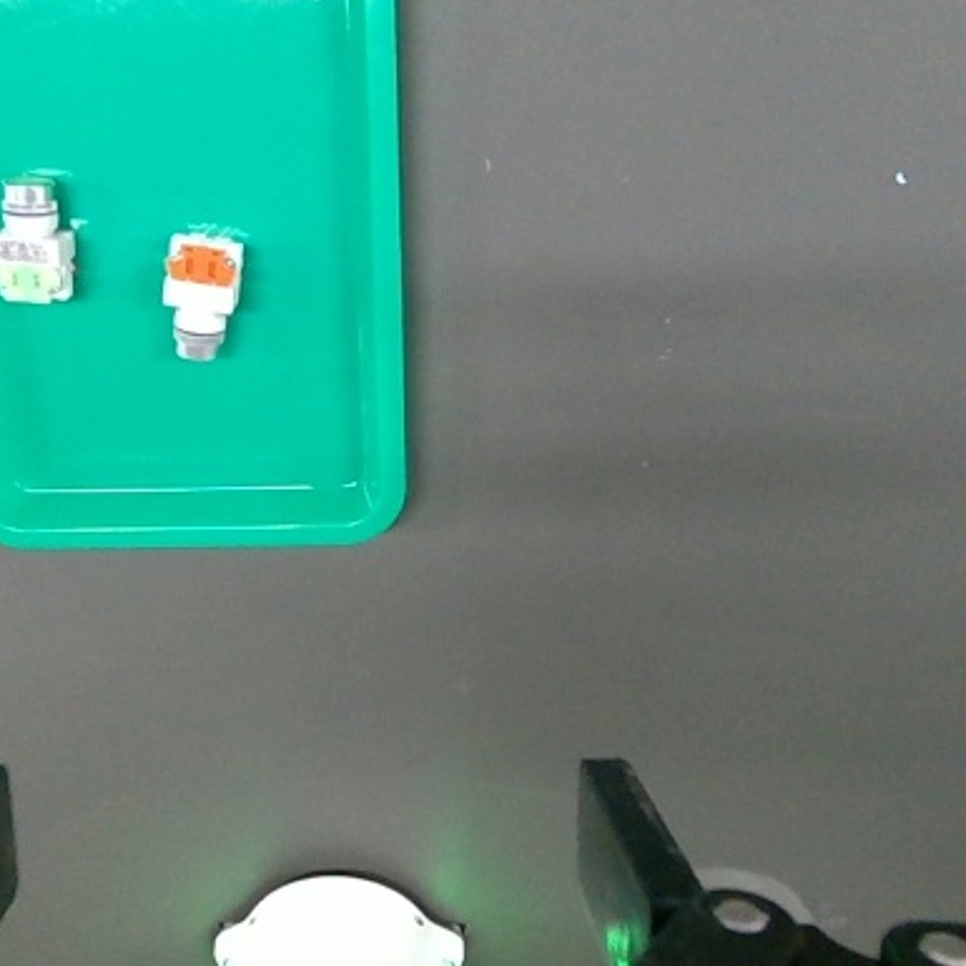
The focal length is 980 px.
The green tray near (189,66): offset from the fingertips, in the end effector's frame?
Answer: Left by 7.9 centimeters / up by 23.4 centimeters / forward by 35.6 centimeters.
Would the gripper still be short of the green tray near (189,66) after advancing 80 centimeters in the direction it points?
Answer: No.
